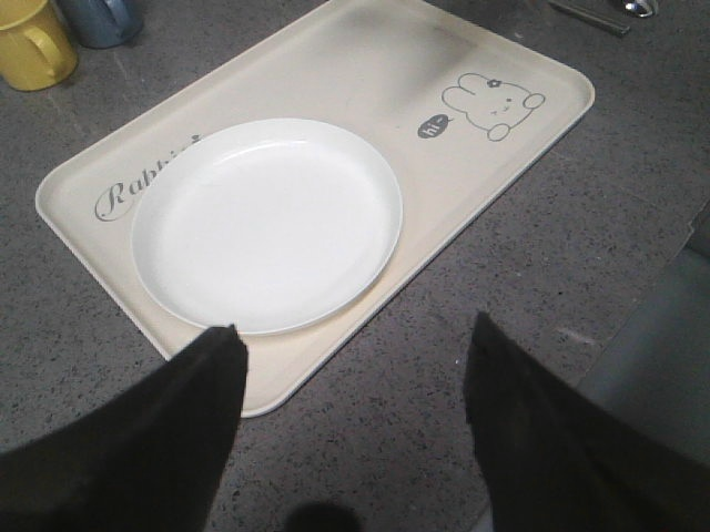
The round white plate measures 18 cm across.
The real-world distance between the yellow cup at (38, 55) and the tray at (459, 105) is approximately 36 cm.
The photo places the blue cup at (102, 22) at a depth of 51 cm.
